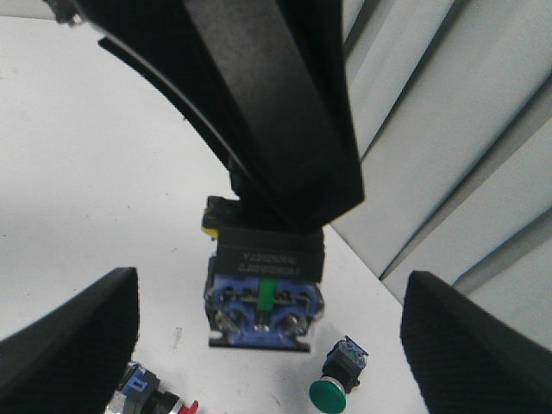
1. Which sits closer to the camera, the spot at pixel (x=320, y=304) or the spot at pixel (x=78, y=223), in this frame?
The spot at pixel (x=320, y=304)
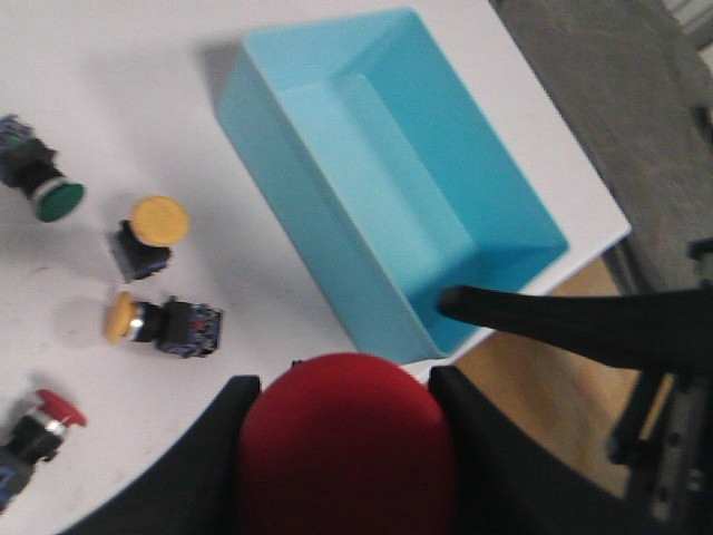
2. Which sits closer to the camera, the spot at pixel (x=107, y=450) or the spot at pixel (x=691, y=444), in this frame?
The spot at pixel (x=691, y=444)
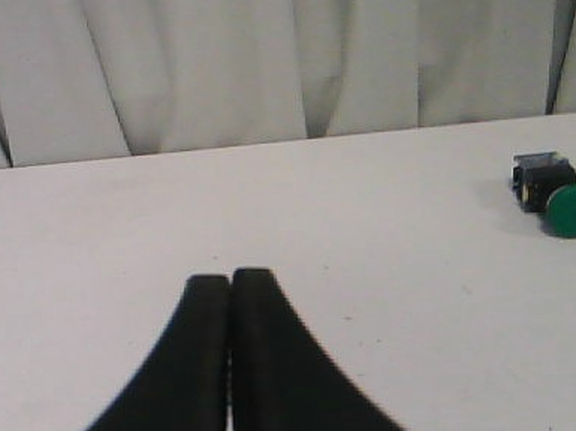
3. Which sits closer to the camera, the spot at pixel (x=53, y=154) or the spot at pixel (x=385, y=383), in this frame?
The spot at pixel (x=385, y=383)
